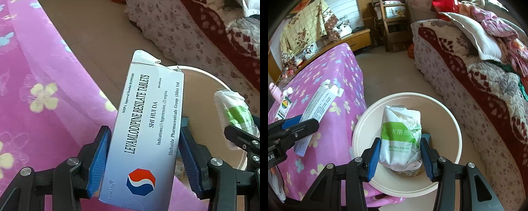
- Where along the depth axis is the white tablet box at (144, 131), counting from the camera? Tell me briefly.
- That's 10.9 cm.
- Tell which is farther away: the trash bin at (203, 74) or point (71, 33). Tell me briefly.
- It would be point (71, 33).
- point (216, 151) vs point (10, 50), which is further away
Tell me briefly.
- Point (216, 151), it's more distant.
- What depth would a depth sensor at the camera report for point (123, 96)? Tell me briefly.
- It's 11.8 cm away.
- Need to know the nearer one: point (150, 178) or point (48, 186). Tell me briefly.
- That would be point (48, 186).
